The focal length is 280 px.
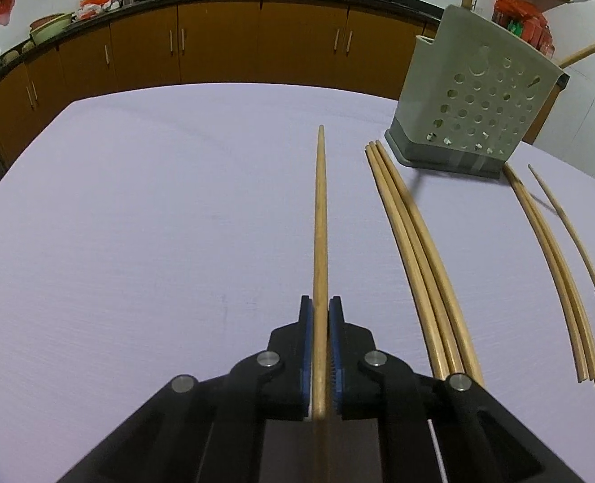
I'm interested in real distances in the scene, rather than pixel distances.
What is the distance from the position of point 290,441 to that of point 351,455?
0.027 meters

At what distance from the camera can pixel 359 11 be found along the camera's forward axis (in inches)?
34.96

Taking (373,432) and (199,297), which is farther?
(199,297)

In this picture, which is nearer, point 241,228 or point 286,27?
point 241,228

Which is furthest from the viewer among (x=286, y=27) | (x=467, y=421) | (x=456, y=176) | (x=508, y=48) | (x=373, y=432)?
(x=286, y=27)

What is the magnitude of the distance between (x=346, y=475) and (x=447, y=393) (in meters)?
0.066

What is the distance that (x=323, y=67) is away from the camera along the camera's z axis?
112.8 cm

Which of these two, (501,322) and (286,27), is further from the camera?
(286,27)

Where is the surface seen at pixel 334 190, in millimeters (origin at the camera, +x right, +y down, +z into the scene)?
(26, -36, 190)

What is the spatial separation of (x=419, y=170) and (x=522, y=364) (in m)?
0.178

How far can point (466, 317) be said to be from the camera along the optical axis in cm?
13.5

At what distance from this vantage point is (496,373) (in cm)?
11.2

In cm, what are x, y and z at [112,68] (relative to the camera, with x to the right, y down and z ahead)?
(-97.4, -87.1, 96.4)

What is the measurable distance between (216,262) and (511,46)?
0.838 ft

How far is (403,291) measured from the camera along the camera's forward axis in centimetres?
14.4

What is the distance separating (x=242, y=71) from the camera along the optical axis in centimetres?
112.0

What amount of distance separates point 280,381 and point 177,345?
69 millimetres

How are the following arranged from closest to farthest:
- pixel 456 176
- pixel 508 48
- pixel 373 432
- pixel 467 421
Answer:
pixel 467 421 < pixel 373 432 < pixel 508 48 < pixel 456 176

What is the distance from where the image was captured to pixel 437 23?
88.4cm

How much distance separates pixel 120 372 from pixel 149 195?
0.120m

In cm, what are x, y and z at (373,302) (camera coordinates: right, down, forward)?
(4.0, 3.2, 13.9)

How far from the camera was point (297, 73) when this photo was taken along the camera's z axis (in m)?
1.150

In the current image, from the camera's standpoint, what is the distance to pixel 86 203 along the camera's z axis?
0.165m
